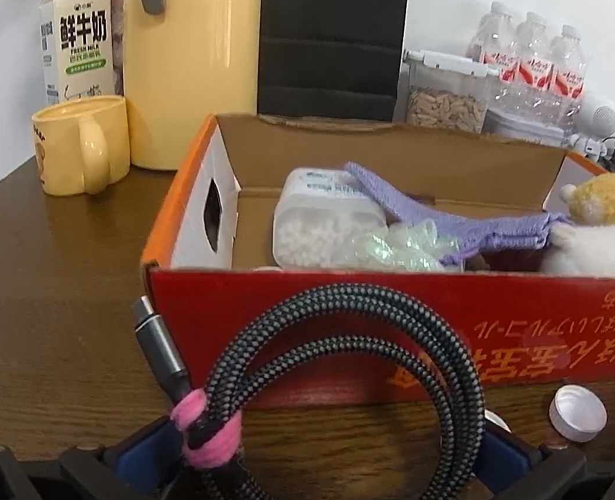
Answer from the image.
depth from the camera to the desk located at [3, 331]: 8.1 inches
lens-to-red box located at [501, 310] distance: 6.0 inches
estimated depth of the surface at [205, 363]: 6.0 inches
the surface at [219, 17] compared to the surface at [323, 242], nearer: the surface at [323, 242]
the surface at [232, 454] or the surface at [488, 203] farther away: the surface at [488, 203]
